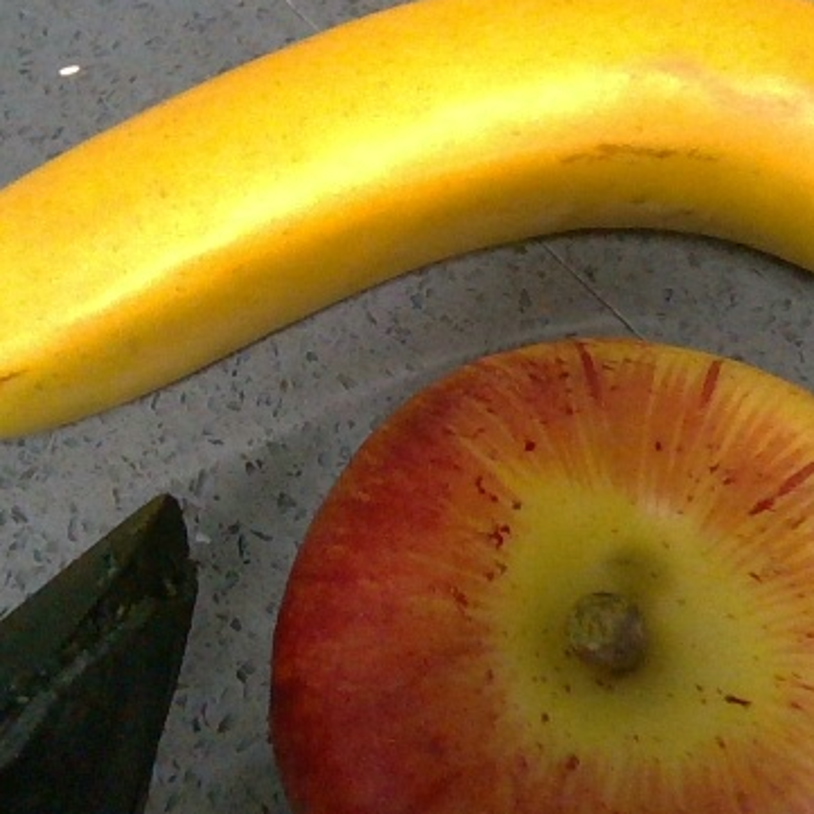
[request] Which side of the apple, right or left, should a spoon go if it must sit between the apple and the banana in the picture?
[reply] left
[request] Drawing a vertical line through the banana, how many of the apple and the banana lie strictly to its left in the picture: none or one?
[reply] none
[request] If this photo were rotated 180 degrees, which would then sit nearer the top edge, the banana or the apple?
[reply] the apple
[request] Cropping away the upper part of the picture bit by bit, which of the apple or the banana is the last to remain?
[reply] the apple
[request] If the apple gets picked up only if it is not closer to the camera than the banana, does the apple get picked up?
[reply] no
